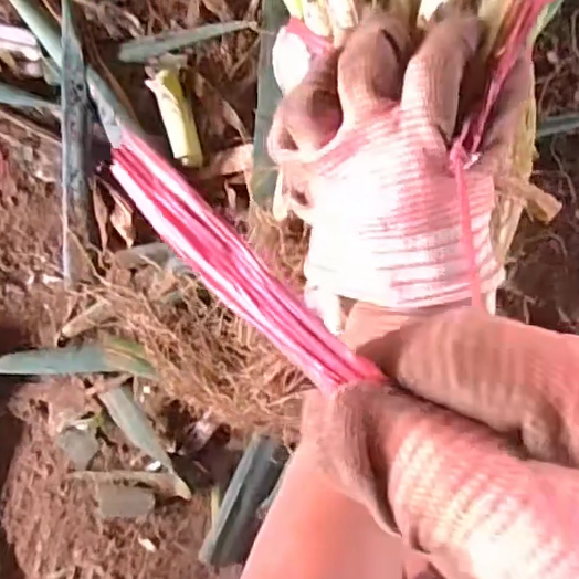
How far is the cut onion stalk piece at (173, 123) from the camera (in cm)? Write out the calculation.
Edges: (159, 68), (193, 167)
Real size ≈ 6.8 cm
Apparent size = √((193 − 159)² + (167 − 68)²) = 105 px
Focal length ≈ 640 px
Distance = focal length × real size / apparent size = 640 × 6.8 / 105 = 41.4 cm
